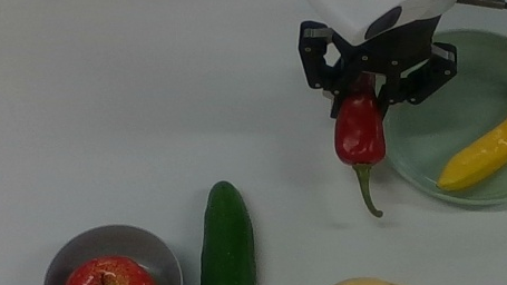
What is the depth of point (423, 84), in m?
0.854
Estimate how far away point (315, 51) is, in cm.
82.7
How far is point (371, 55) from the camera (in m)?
0.823
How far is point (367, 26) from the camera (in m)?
0.701
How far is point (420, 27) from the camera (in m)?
0.762
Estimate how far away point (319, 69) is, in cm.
84.6
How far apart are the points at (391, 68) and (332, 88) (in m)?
0.064
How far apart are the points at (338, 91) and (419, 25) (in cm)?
12.9
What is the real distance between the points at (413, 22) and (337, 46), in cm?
8.7
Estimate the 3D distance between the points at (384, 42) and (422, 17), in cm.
3.7
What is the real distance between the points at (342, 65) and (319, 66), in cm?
2.2
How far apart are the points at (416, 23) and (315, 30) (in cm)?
10.2
